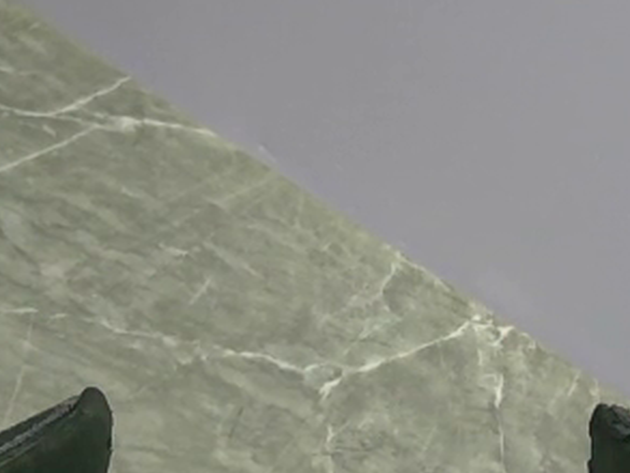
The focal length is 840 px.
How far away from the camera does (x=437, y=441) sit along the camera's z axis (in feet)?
1.709

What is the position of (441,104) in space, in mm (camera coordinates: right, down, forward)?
(84, -86, 561)

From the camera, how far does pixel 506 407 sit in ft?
1.881

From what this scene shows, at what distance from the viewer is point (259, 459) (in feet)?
1.466

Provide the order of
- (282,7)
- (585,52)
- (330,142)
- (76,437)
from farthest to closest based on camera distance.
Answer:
(330,142), (282,7), (585,52), (76,437)

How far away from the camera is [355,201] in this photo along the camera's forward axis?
61.7 centimetres

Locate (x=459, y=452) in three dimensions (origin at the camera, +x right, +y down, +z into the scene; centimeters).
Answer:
(9.2, 13.8, 52.3)

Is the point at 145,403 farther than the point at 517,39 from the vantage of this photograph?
No

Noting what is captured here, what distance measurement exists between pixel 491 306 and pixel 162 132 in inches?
10.74

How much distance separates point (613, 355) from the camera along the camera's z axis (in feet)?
2.096

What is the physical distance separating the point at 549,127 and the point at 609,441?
1.464 feet

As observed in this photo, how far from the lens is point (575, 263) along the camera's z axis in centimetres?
60.2

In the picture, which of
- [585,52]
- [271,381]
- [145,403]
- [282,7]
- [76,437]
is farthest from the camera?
[282,7]

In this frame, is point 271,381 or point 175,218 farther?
point 175,218

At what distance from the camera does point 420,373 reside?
0.553 m

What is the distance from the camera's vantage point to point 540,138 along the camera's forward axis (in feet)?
1.826

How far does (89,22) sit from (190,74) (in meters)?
0.074

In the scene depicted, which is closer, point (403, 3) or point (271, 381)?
point (271, 381)

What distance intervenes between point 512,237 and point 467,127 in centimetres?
9.1

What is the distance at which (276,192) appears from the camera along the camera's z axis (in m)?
0.596

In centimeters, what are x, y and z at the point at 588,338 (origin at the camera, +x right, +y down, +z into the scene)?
(21.2, 7.9, 63.5)

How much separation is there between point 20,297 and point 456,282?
1.061ft

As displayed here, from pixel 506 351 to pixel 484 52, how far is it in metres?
0.218
